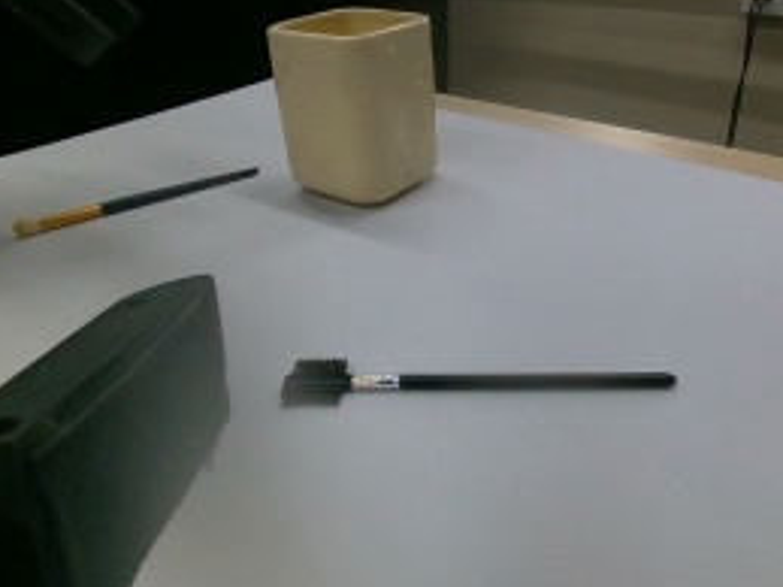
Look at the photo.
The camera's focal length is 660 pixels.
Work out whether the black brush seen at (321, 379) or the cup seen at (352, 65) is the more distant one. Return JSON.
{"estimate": "cup"}
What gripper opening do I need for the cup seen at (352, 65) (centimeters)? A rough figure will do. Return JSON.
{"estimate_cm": 10}
